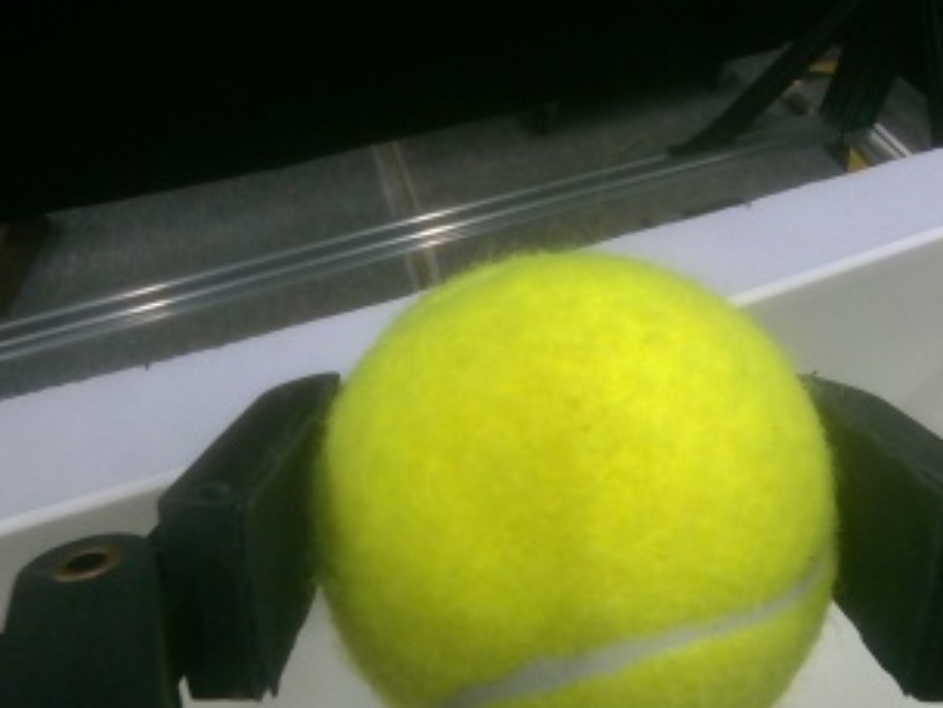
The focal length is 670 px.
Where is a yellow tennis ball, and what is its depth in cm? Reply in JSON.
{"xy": [573, 508], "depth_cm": 6.7}
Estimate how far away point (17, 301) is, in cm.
114.4
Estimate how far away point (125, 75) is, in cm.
88.5
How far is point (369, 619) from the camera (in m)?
0.074
